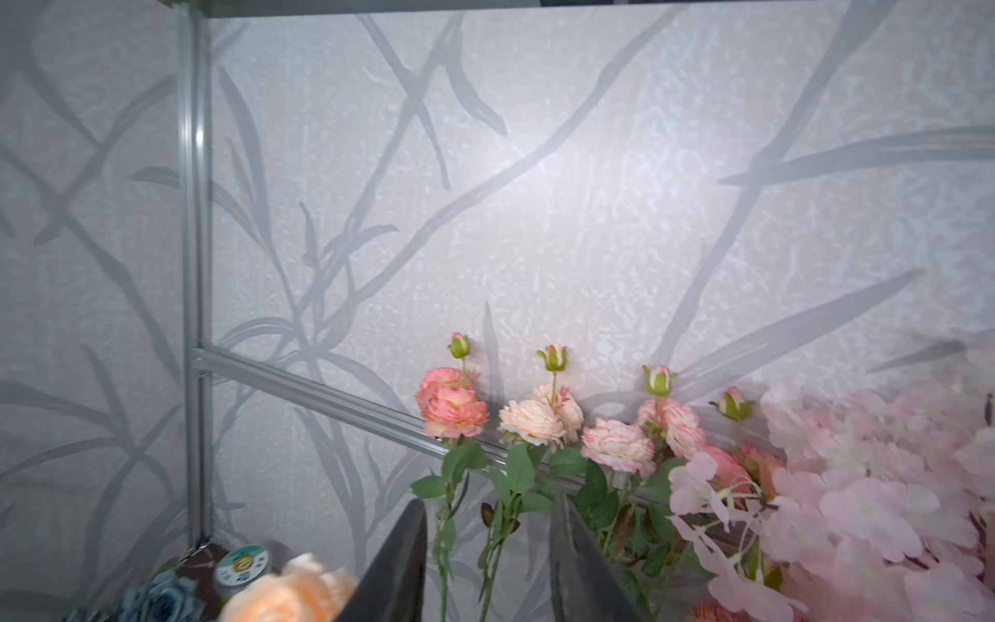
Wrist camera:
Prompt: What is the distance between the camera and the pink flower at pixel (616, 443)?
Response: Approx. 36.5 cm

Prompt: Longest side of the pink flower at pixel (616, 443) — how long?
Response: Approx. 7.3 cm

